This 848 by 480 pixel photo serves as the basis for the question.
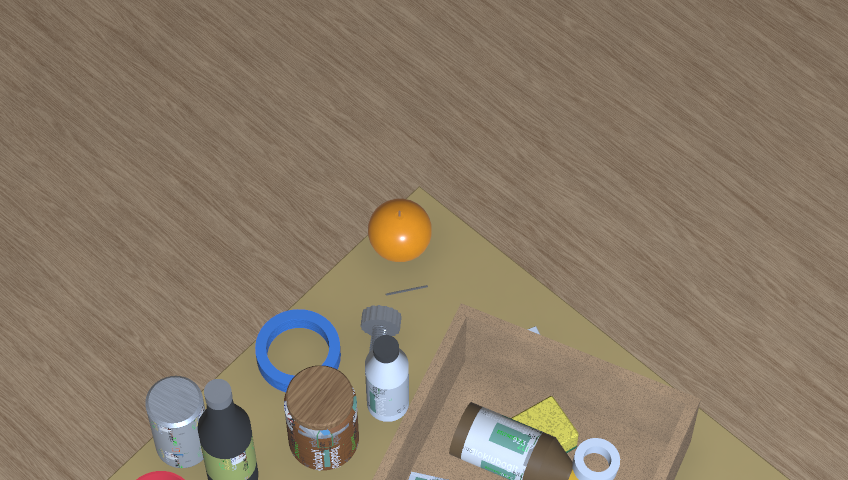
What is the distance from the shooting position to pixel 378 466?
9.129 feet

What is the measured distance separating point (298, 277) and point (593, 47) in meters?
0.64

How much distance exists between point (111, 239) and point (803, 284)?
108.3 centimetres

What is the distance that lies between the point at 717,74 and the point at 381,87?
549 mm

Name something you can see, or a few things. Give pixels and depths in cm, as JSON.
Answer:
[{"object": "bolt", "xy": [380, 322], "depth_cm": 283.0}]

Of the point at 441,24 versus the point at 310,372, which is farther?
the point at 441,24

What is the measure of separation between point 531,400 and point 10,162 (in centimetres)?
127.4

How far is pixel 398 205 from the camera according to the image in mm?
2874

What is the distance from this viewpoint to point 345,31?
3.89 meters

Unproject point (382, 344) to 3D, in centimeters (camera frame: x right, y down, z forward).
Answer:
(-4.7, 11.9, 269.3)

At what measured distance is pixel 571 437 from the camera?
9.040 ft

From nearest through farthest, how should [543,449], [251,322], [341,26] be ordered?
[543,449], [251,322], [341,26]

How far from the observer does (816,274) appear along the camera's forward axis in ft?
12.03

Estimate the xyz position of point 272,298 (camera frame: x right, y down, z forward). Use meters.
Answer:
(-0.235, 0.091, 3.648)

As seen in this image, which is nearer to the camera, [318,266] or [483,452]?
[483,452]

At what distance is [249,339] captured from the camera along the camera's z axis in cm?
361.4

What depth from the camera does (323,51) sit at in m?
3.87

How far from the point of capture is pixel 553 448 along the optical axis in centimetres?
268.3
